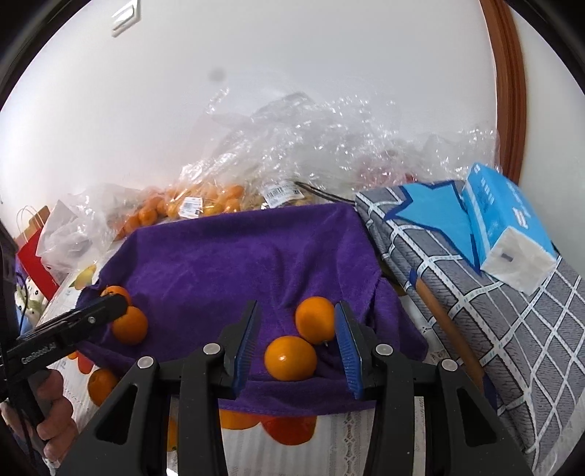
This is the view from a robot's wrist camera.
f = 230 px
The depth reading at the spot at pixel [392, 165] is 31.2 cm.
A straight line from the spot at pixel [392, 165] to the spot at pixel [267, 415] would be 35.3 cm long.
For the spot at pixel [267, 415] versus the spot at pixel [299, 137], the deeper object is the spot at pixel [299, 137].
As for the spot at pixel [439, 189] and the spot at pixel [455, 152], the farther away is the spot at pixel [455, 152].
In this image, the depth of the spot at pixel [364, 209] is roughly 23.2 cm.
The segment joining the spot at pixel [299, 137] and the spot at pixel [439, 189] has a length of 22.9 cm.
